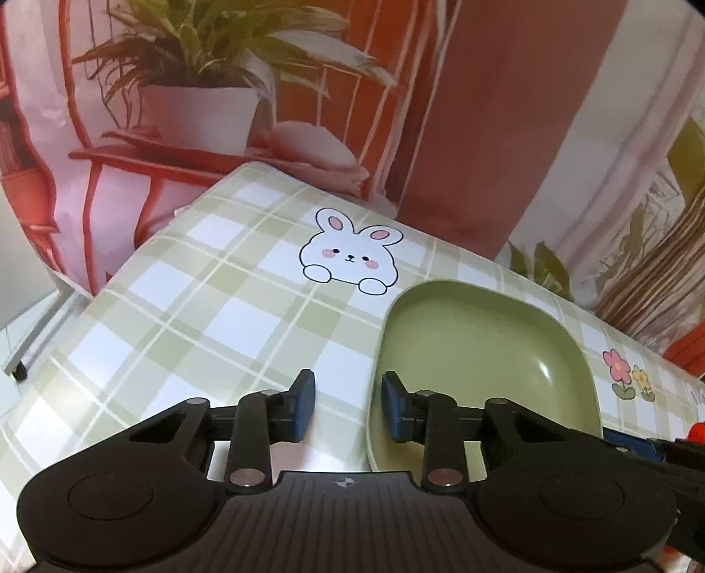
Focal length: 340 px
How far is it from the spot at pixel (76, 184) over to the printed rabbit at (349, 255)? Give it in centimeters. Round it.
45cm
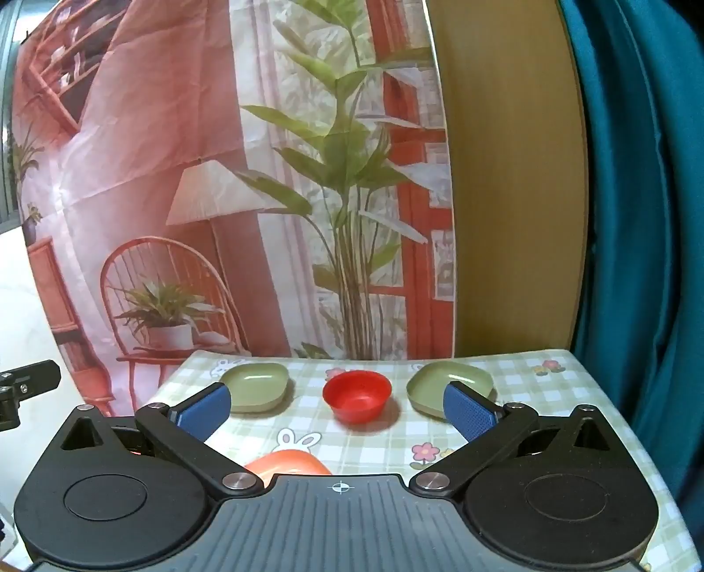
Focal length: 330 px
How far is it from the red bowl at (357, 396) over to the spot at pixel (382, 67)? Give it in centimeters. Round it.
62cm
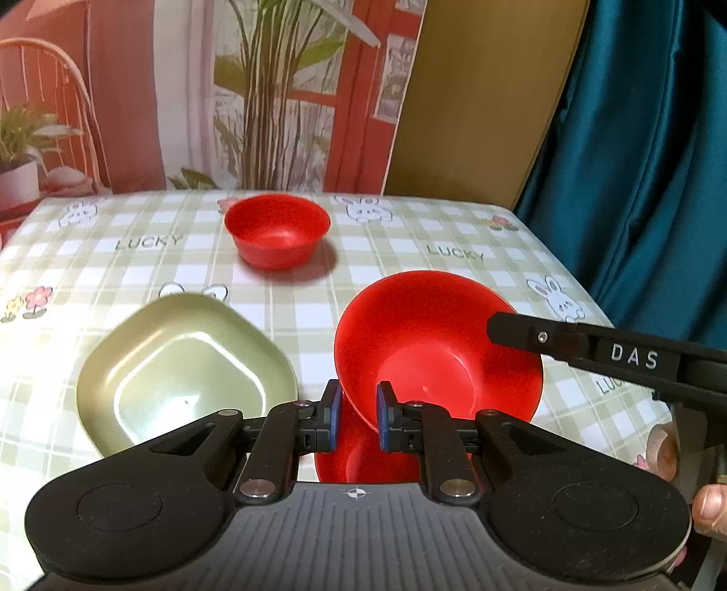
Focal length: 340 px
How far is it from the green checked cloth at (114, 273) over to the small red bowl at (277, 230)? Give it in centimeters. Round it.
21cm
